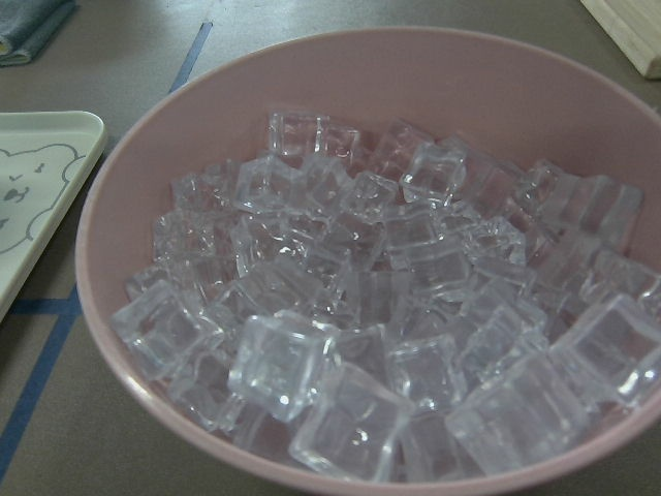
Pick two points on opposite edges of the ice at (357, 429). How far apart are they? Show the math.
Physical size ≈ 2.5 cm
Opposite edges: (313, 407), (394, 448)
Apparent size = √((394 - 313)² + (448 - 407)²) = 91 px
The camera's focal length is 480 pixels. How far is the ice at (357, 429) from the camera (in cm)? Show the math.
Depth = focal length · physical size / apparent size = 480 · 2.5 / 91 = 13.2 cm
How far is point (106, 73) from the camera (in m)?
0.41
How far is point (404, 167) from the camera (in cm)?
22.9
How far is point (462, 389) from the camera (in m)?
0.15
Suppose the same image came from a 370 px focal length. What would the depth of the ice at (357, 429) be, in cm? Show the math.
Depth = focal length · physical size / apparent size = 370 · 2.5 / 91 = 10.2 cm
